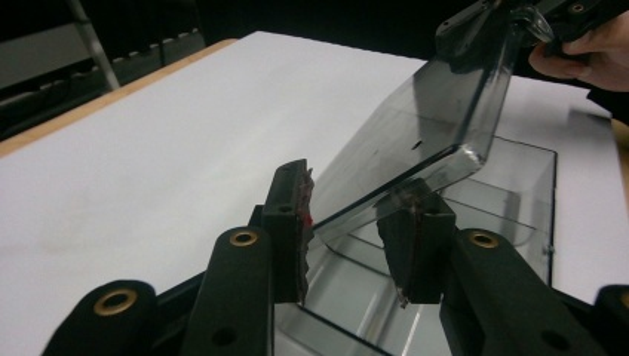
Q: which of pixel (119, 227) and pixel (24, 140) does the camera see from farther away
A: Pixel (24, 140), by depth.
Q: Need the farther of pixel (318, 255) and pixel (521, 193) from the camera.
A: Looks like pixel (521, 193).
Q: Depth estimate for pixel (212, 144), please. Answer in inches.
A: About 12.3 inches.
Q: camera to pixel (589, 111) distance pls
Answer in inches.
A: Depth: 13.3 inches.
